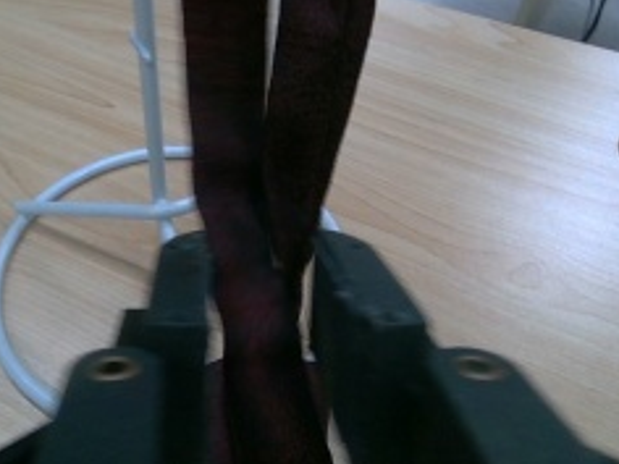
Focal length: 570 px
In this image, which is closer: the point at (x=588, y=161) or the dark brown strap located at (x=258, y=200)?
The nearer one is the dark brown strap located at (x=258, y=200).
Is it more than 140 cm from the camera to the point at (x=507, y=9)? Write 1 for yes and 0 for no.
1
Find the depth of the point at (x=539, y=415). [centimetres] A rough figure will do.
I'd estimate 7 cm.
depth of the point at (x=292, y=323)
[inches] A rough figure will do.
The camera is 4 in from the point at (x=292, y=323).
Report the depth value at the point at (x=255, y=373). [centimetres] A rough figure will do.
Roughly 10 cm.
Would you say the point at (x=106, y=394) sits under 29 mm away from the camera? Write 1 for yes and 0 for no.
0
